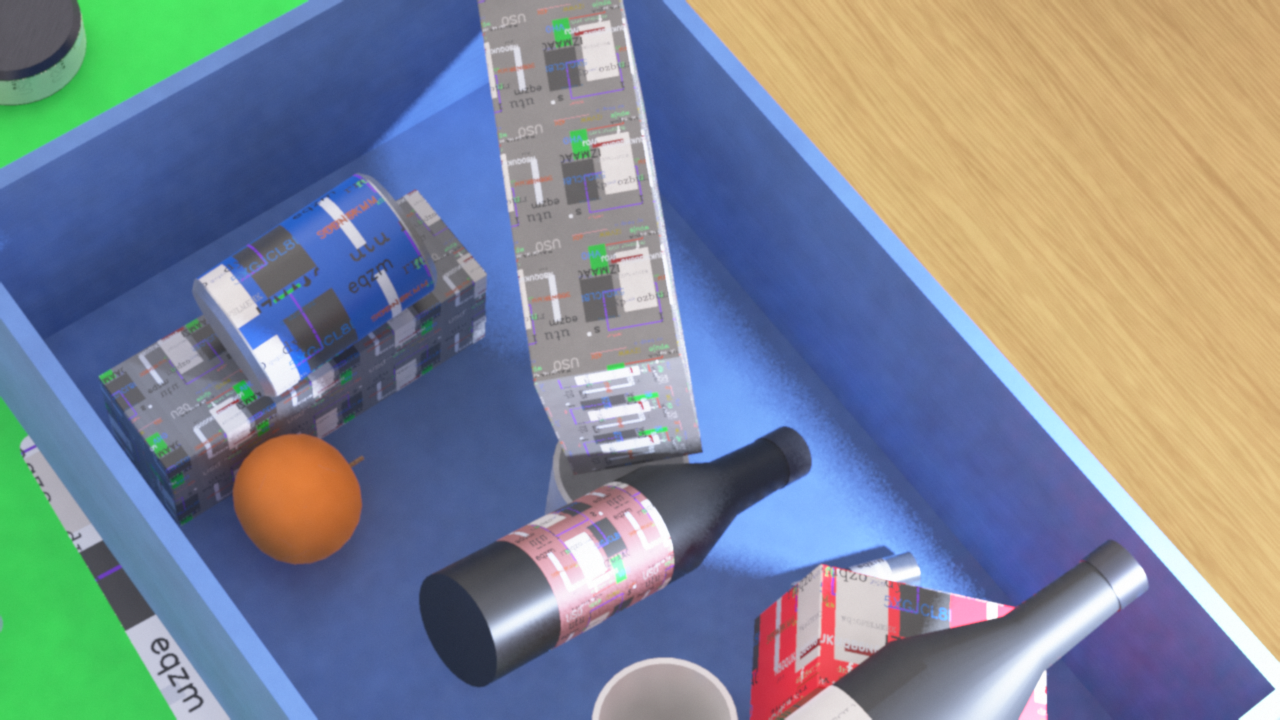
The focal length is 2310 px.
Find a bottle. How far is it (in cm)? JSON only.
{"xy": [595, 556], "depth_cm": 112.7}
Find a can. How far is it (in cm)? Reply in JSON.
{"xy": [316, 284], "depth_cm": 118.0}
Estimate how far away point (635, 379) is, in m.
1.091
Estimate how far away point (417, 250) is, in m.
1.197
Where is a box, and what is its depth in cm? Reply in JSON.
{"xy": [589, 232], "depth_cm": 109.4}
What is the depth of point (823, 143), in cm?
230.1
